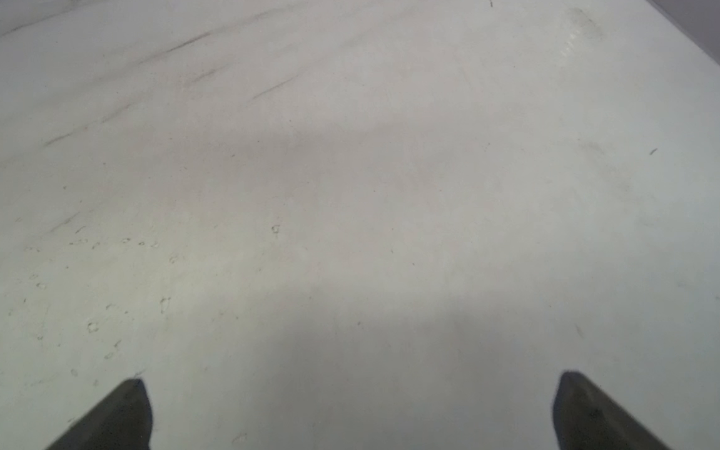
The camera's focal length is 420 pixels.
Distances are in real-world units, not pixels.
The straight-line distance between point x=417, y=46 and point x=361, y=315 is 16.6 centimeters.
A string stretched from point x=40, y=212 to point x=338, y=82 would measure 15.5 centimeters.
Point x=338, y=82 is at a depth of 23.2 centimeters.
Measured from the camera, point x=361, y=315 is 16.2 centimeters away.
